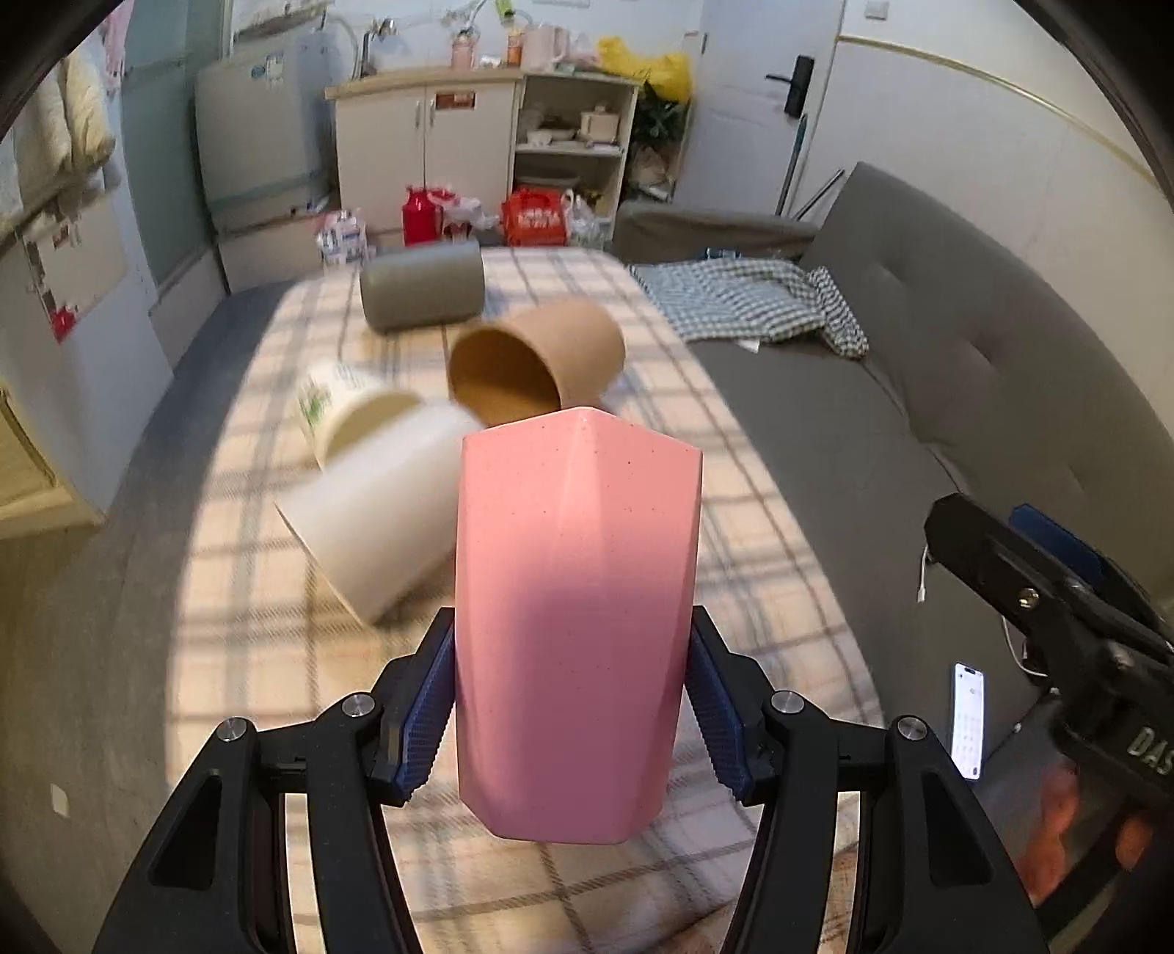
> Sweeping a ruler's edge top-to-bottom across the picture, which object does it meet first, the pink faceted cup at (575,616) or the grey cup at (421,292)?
the grey cup
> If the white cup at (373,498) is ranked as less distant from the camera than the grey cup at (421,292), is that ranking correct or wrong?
correct
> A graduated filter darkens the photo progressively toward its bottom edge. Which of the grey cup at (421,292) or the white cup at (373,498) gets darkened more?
the white cup
